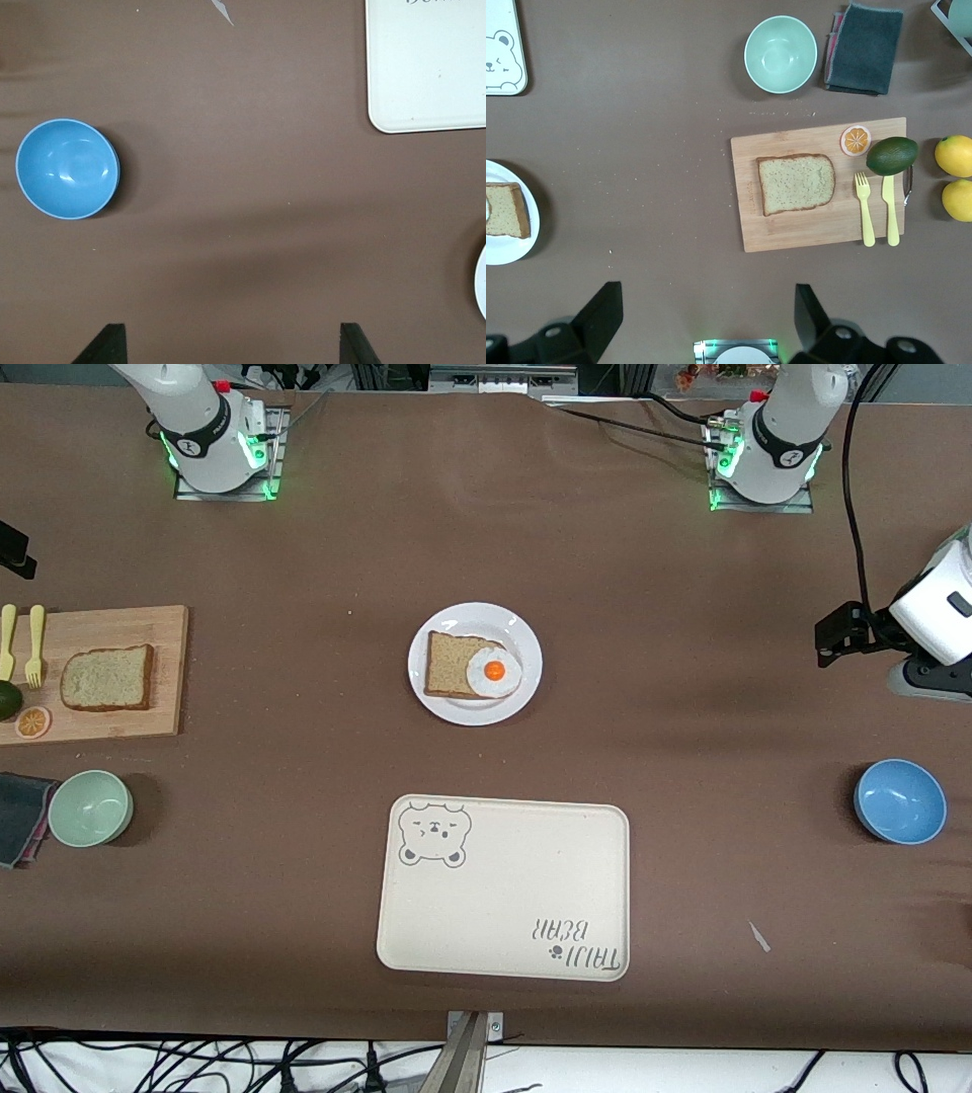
How far is pixel (x=214, y=330) from me, looking through this camera? (Unit: centimetres)
55.9 centimetres.
If I'm looking through this camera, how far away is pixel (x=12, y=152)? (Unit: centimetres)
53.6 centimetres.
depth of pixel (x=46, y=328)
(Unit: centimetres)
56.3 centimetres.
What distance is pixel (x=51, y=152) from the camera at? (Unit: centimetres)
51.1 centimetres.
Tell me the distance between the camera and pixel (x=186, y=107). (Unit: centimetres)
52.5 centimetres.
If you stretched a string from pixel (x=51, y=152) straight to pixel (x=186, y=107), how long would it be? (Unit: centimetres)
19.6 centimetres.
Let me know the depth of pixel (x=192, y=271). (Unit: centimetres)
55.0 centimetres.
Is pixel (x=98, y=107) more than 91 centimetres from where the picture was taken? (Y/N)
N.
